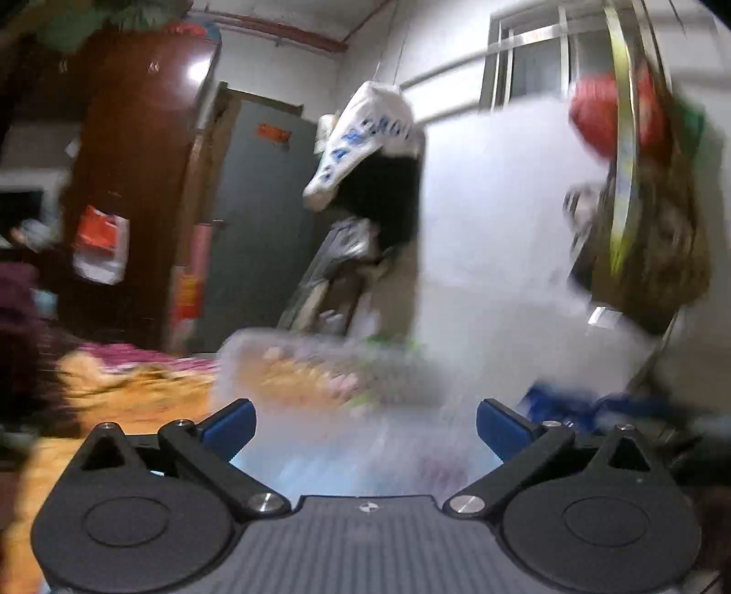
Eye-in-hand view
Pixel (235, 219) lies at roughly 2.312 m from the camera.
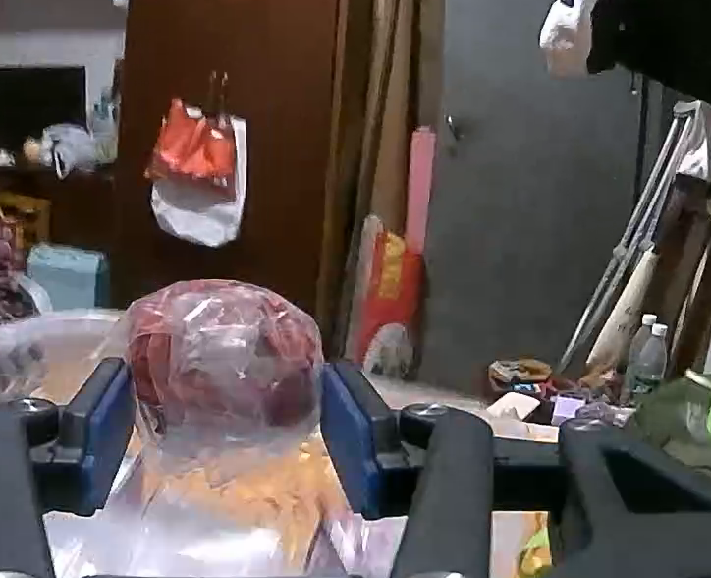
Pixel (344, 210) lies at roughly 2.516 m from the camera.
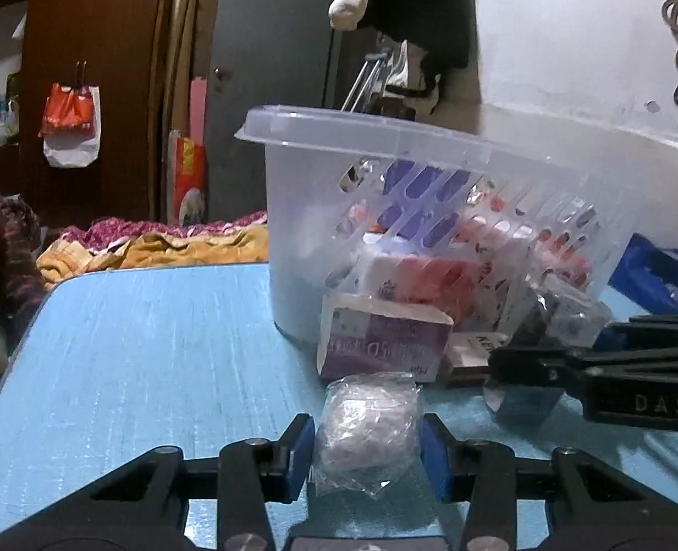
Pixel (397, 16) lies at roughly 1.041 m from the camera.
